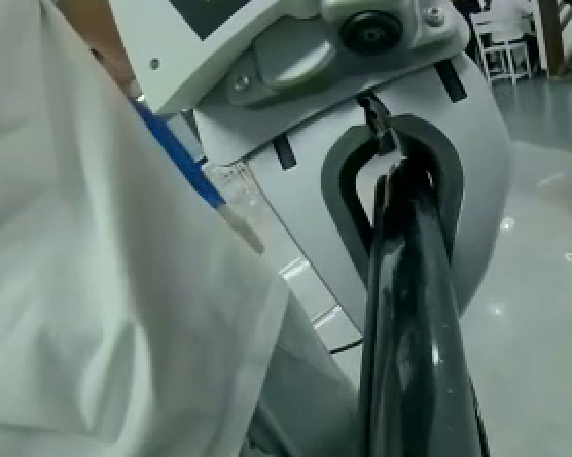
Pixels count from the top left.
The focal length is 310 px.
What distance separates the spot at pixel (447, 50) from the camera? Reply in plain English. About 4.2 inches from the camera.
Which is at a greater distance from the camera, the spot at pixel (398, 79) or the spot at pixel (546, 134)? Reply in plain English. The spot at pixel (546, 134) is further.
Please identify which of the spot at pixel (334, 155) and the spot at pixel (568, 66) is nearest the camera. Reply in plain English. Going with the spot at pixel (334, 155).
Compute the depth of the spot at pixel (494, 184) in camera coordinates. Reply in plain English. Somewhere near 4.2 inches.
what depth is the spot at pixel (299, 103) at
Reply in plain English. Its depth is about 5.0 inches.
